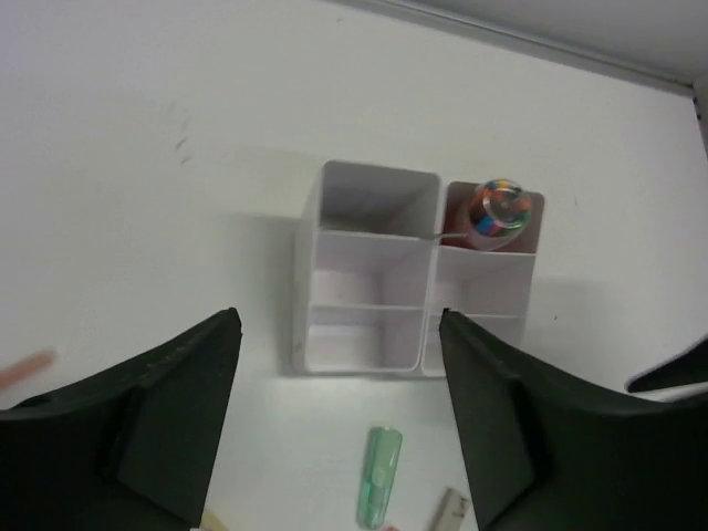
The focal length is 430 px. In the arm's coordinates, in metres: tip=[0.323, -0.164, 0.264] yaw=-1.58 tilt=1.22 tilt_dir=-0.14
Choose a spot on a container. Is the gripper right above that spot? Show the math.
Container: at (305, 277)
Going straight down, the gripper lands at: (253, 376)
Error right in the image: about 0.026 m
Error up in the image: about 0.070 m
Image right, in the arm's axes = (cos(yaw), sin(yaw)) = (cos(-1.58), sin(-1.58)) = (-0.009, -1.000)
Image up, in the arm's axes = (-sin(yaw), cos(yaw)) = (1.000, -0.009)
Move = error right * image right + error up * image up = 0.026 * (-0.009, -1.000) + 0.070 * (1.000, -0.009) = (0.070, -0.027) m
New position = tip + move = (0.323, -0.164) + (0.070, -0.027) = (0.393, -0.191) m
Distance to move = sqrt(0.070^2 + (-0.027)^2) = 0.075 m
Lined up (within 0.02 m)? 0.075 >= 0.02, so no
